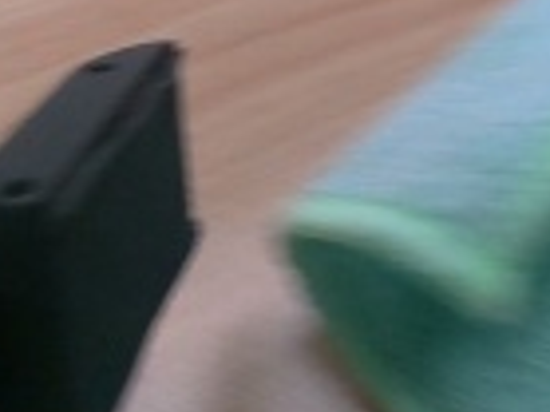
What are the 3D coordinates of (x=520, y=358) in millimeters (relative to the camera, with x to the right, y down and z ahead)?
(39, 24, 135)

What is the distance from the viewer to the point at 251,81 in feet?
0.530

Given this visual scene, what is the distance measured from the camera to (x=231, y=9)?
169 mm

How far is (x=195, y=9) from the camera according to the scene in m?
0.170

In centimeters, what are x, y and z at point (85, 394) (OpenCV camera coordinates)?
(-1.6, 1.6, 8.0)

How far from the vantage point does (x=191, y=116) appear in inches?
6.27

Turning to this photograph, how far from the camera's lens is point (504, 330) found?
0.449 ft

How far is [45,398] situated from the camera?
0.080 m

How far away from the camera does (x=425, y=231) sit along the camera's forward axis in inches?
4.11

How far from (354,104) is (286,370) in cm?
4.9

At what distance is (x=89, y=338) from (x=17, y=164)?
1.6cm

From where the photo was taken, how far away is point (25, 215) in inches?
2.92

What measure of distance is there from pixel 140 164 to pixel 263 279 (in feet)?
0.191

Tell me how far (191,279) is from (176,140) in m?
0.051

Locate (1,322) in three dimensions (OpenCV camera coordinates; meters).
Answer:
(-0.022, 0.010, 0.078)

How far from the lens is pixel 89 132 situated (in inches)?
3.30
